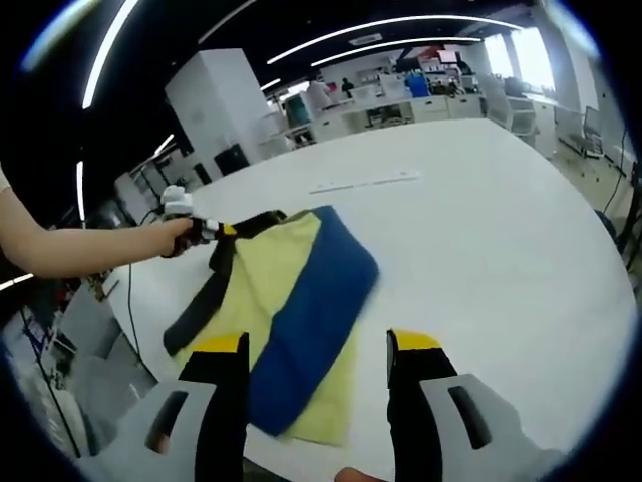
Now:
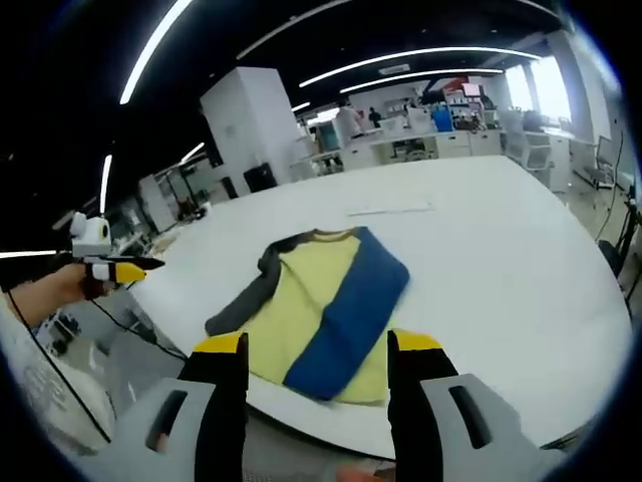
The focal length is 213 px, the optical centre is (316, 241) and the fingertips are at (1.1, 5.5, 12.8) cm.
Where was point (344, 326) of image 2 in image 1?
[298, 340]
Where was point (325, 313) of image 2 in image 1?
[275, 323]
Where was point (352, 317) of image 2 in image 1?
[308, 328]
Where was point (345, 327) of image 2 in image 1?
[299, 342]
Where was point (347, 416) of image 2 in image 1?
[300, 452]
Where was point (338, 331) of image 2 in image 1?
[290, 347]
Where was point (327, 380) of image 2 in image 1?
[276, 410]
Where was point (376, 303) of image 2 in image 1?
[337, 308]
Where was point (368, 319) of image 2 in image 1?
[327, 330]
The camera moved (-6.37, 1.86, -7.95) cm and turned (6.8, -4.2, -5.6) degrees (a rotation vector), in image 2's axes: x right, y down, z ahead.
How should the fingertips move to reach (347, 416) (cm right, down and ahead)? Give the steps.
Same point in image 1: (300, 452)
Lens distortion: too large to triangulate
Estimated depth ≈ 18.6 cm
Right of the camera ≈ 3.6 cm
Down from the camera ≈ 20.5 cm
Offset = (right, down, depth) - fingertips = (3.6, 20.5, 18.6) - (1.1, 5.5, 12.8) = (2.5, 15.0, 5.8) cm
Between the fingers? no
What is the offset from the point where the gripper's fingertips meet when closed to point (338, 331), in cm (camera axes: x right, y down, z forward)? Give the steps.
Same point in image 1: (290, 347)
Lens distortion: too large to triangulate
Estimated depth ≈ 29.8 cm
Right of the camera ≈ 3.2 cm
Down from the camera ≈ 13.5 cm
Offset = (right, down, depth) - fingertips = (3.2, 13.5, 29.8) - (1.1, 5.5, 12.8) = (2.1, 8.0, 17.0) cm
Between the fingers? no
